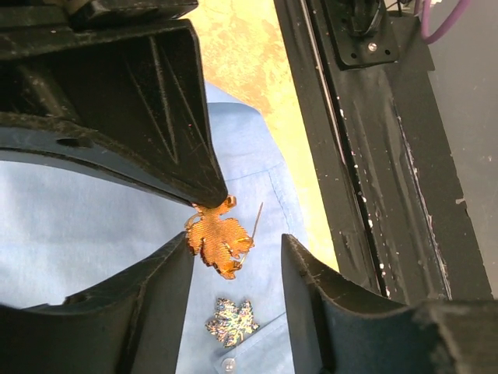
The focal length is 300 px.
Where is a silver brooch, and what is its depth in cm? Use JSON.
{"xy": [231, 321], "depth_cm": 25.1}
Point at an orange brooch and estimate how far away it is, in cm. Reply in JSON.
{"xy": [219, 241], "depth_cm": 14.4}
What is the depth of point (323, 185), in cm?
29.9
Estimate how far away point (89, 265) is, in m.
0.238
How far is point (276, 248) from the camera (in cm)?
26.9
